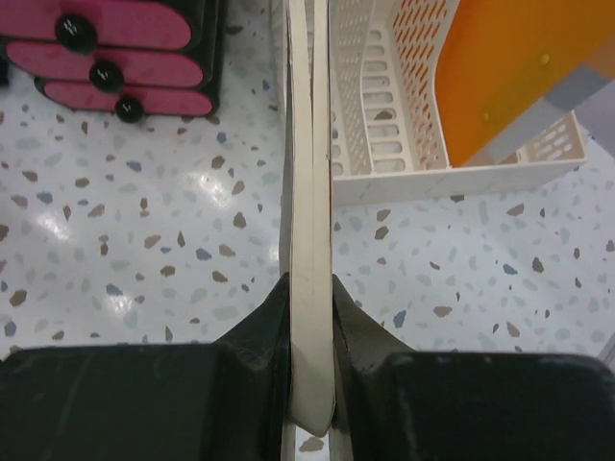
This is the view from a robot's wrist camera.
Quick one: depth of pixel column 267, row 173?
0.459 meters.
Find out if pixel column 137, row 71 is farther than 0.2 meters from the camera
Yep.
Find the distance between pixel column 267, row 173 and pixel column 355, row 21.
0.190 meters.
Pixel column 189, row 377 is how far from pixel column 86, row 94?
0.482 meters.
